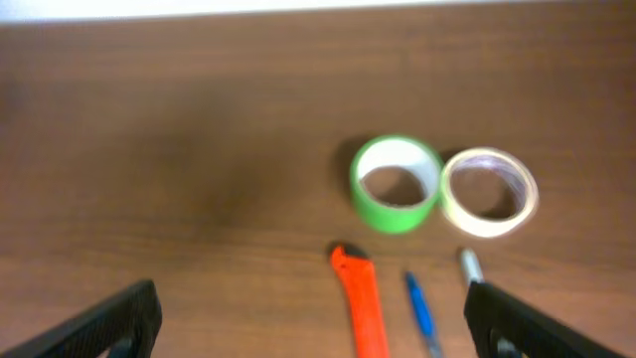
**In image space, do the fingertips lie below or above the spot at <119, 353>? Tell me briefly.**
The fingertips appear above the spot at <119, 353> in the image.

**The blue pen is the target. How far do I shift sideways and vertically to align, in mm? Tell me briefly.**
It needs 96 millimetres to the right and 159 millimetres down.

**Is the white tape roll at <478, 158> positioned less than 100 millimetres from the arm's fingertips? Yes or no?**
No.

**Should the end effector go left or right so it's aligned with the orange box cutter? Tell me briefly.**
Right, no doubt.

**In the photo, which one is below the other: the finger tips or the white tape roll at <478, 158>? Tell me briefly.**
In the photo, the finger tips are below the white tape roll at <478, 158>.

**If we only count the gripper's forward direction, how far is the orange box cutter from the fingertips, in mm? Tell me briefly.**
Still 179 millimetres.

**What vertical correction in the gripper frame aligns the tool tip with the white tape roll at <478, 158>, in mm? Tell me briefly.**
It's 57 millimetres down.

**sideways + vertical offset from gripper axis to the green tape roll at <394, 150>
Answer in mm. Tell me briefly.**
You'd move 84 millimetres to the right and 47 millimetres down.

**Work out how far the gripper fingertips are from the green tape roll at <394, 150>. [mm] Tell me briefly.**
About 278 millimetres from the green tape roll at <394, 150>.

